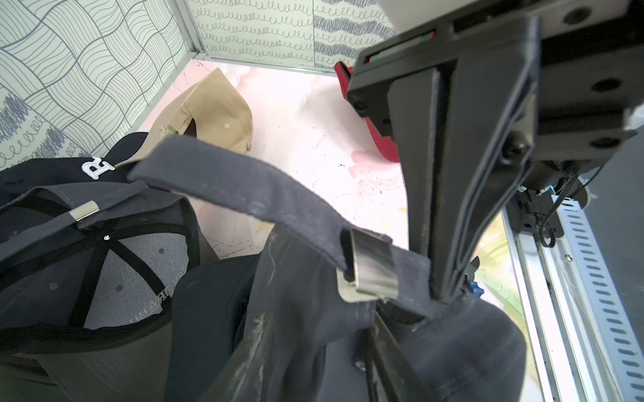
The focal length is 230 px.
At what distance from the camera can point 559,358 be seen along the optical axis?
284 mm

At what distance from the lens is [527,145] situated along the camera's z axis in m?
0.092

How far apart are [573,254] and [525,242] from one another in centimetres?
6.4

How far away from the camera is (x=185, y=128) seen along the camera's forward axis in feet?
1.284

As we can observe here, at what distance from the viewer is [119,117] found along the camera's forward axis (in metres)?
0.472

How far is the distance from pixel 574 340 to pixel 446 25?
1.379ft

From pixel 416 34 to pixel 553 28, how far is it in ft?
0.147

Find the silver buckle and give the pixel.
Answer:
(370, 268)

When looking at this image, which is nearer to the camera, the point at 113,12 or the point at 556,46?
the point at 556,46

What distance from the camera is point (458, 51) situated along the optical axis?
8.1cm

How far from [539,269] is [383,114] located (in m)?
0.387

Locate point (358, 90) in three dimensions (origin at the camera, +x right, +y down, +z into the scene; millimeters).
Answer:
(20, -49, 113)

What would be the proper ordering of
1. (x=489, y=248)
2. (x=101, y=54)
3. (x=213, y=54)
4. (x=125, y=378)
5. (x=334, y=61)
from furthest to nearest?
(x=213, y=54) > (x=334, y=61) > (x=101, y=54) > (x=489, y=248) > (x=125, y=378)

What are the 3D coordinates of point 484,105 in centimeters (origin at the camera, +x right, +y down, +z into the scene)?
(5.4, -2.7, 7.3)

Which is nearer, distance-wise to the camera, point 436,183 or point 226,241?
point 436,183

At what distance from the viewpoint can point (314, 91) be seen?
0.527m

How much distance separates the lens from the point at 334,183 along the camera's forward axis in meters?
0.407

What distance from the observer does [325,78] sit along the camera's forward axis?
1.799 feet

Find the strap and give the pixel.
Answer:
(243, 188)
